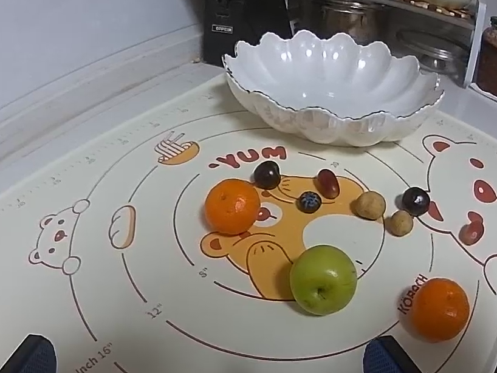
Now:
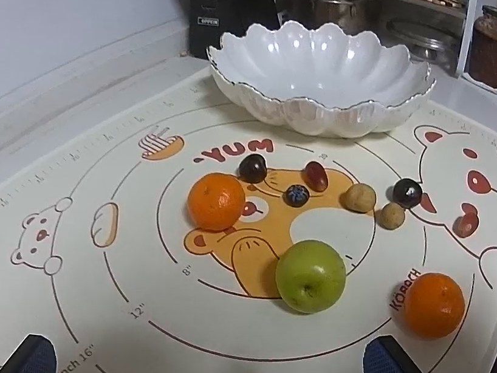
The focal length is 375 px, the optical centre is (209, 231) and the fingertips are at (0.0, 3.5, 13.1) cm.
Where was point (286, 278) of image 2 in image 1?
[300, 281]
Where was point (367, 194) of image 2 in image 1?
[377, 202]
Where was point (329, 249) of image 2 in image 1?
[340, 254]
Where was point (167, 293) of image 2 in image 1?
[185, 294]
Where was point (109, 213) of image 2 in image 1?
[127, 216]
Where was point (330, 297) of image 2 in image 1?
[342, 300]
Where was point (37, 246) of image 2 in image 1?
[55, 246]
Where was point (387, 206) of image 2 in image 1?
[396, 213]
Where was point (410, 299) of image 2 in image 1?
[417, 303]
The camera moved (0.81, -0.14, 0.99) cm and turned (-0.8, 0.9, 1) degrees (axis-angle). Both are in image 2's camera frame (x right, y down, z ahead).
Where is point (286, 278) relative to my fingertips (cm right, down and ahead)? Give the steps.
Same point in image 1: (300, 281)
Lens distortion: small
Without the rotation = (300, 281) rotated by (0.8, -0.9, -1) degrees = (294, 274)
Disparity in x = 294 - 286 = 8 px, too small to triangulate
Estimated depth ≈ 23.8 cm
Right of the camera = (x - centre x) * depth / focal length = (286 - 209) * 23.8 / 375 = 4.9 cm
Down from the camera = (y - centre y) * depth / focal length = (278 - 231) * 23.8 / 375 = 3.0 cm
From the fingertips = (right, down, depth) - fingertips = (4.9, 3.0, 23.8) - (0.0, 3.5, 13.1) = (4.9, -0.5, 10.7) cm
Between the fingers? no
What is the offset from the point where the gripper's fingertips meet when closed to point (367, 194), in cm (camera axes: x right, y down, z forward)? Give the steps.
Same point in image 1: (377, 202)
Lens distortion: too large to triangulate
Estimated depth ≈ 30.3 cm
Right of the camera ≈ 13.7 cm
Down from the camera ≈ -3.2 cm
From the fingertips = (right, down, depth) - fingertips = (13.7, -3.2, 30.3) - (0.0, 3.5, 13.1) = (13.7, -6.7, 17.2) cm
Between the fingers? no
